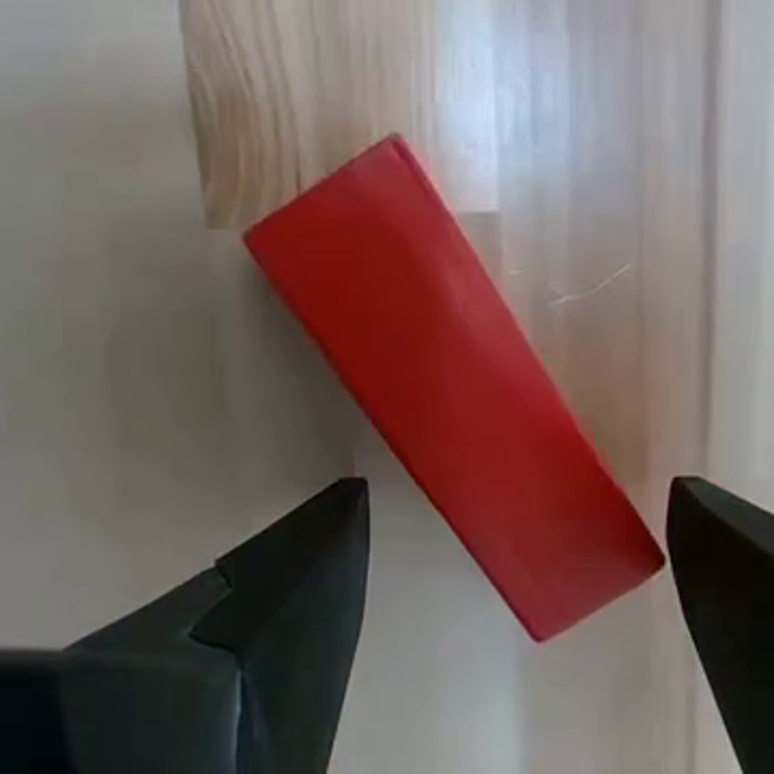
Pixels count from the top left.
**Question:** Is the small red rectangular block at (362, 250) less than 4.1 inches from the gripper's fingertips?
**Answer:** Yes

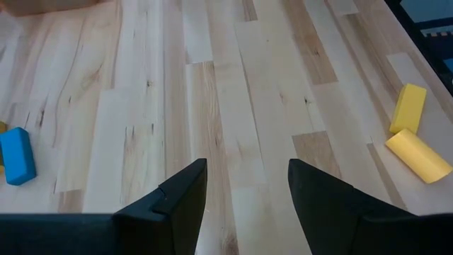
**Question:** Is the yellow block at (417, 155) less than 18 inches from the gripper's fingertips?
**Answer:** Yes

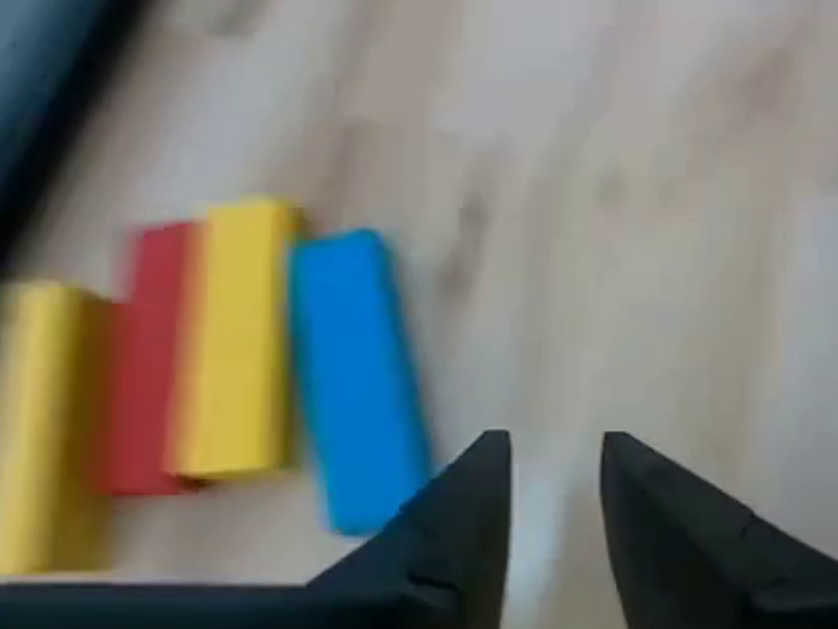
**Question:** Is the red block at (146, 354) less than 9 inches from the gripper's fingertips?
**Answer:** Yes

